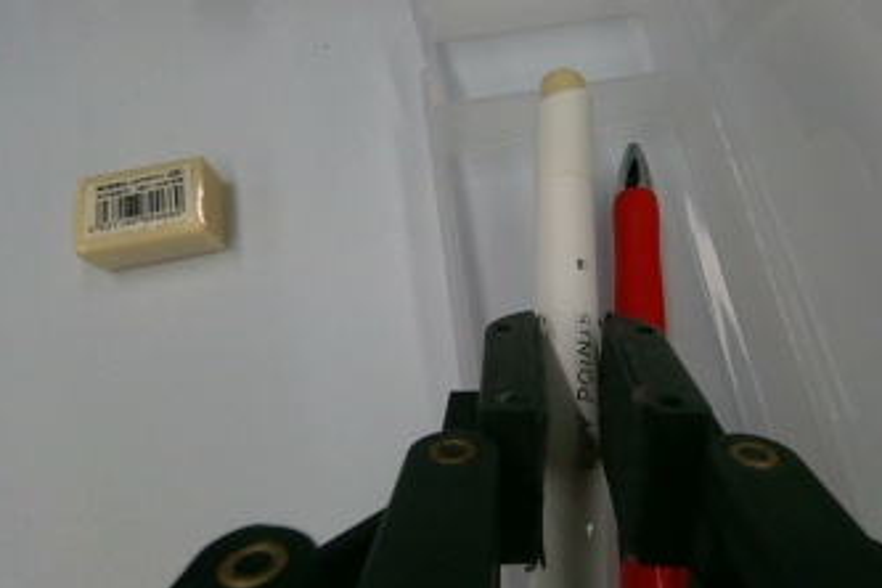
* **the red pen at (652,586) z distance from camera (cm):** 9
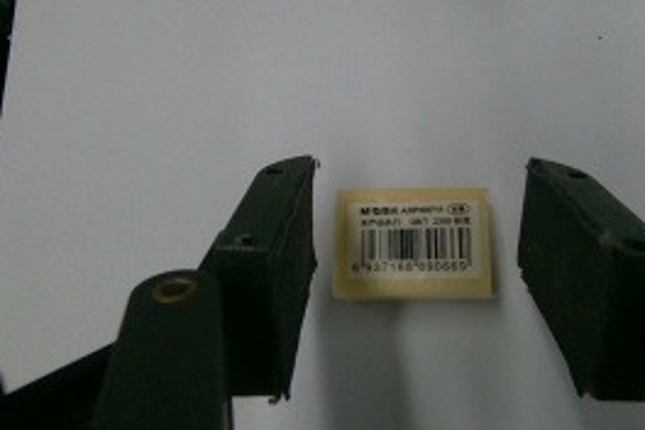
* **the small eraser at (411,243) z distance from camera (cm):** 11
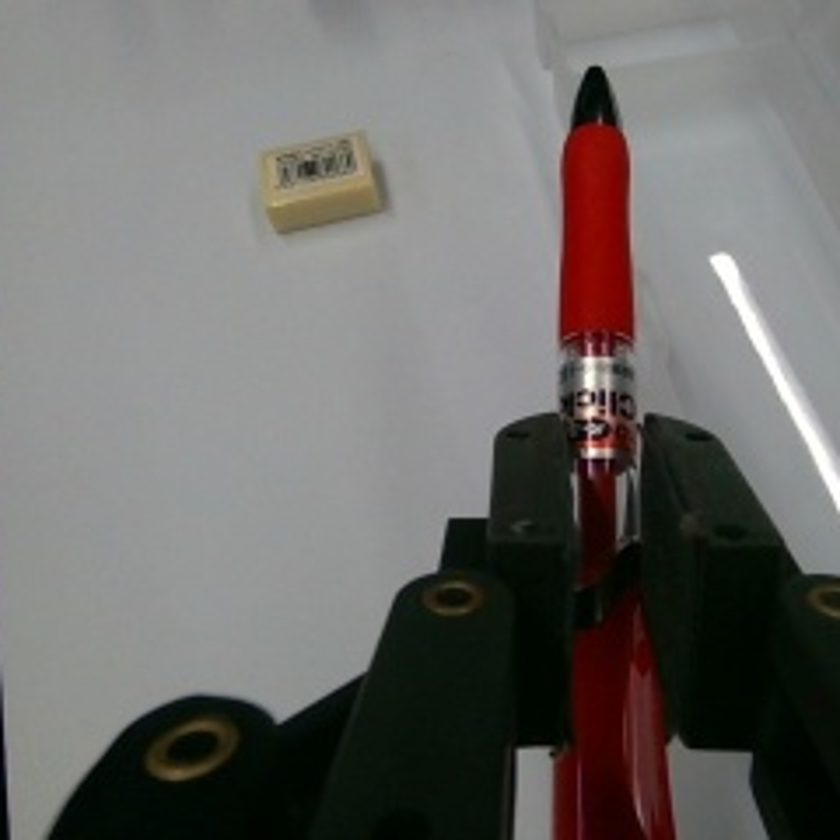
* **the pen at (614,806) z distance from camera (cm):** 8
